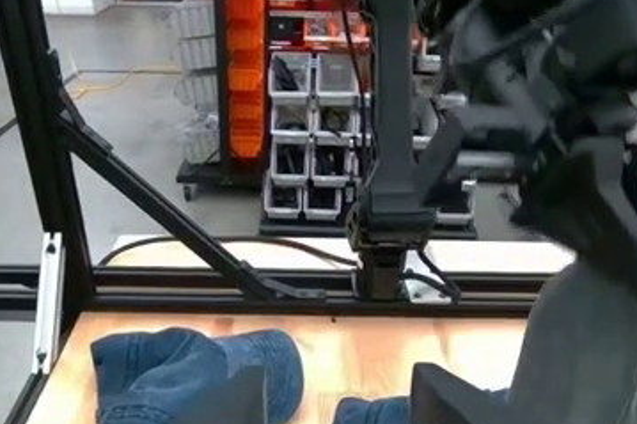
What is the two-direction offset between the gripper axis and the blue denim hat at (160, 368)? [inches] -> left: 4.7 in, down: 7.8 in
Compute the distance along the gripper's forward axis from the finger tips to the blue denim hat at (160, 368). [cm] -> approx. 37.4 cm
